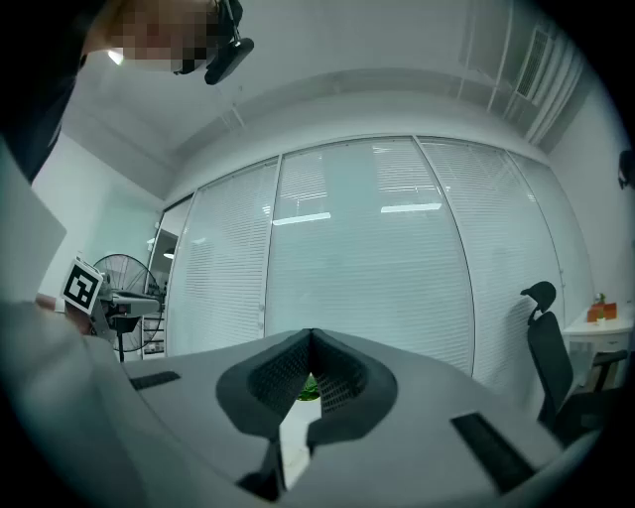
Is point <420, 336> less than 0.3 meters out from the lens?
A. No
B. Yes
A
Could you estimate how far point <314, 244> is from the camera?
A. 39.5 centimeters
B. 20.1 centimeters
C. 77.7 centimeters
C
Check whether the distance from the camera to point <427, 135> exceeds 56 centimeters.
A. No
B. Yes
B
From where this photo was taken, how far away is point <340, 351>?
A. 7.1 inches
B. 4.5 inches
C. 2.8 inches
C
